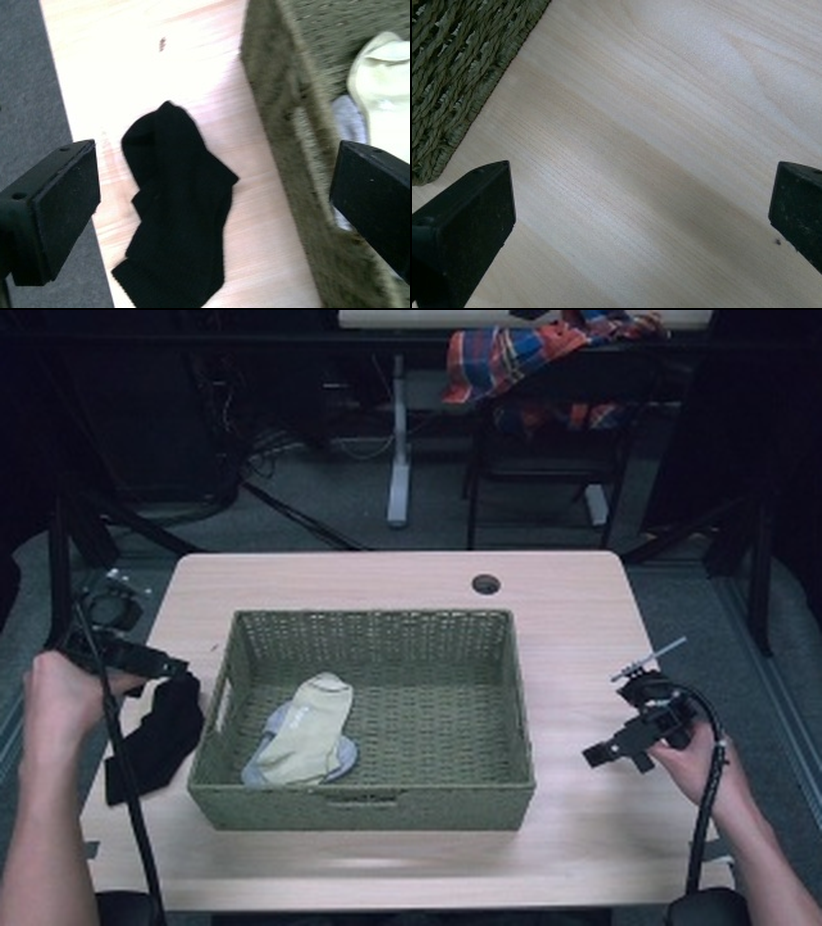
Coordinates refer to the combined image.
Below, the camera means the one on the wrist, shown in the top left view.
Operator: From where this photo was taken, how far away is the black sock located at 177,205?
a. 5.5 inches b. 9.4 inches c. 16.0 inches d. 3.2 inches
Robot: b.
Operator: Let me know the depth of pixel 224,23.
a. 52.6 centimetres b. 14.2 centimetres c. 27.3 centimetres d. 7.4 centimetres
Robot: c.
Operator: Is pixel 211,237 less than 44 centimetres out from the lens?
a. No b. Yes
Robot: b.
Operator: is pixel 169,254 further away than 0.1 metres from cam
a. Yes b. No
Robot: a.
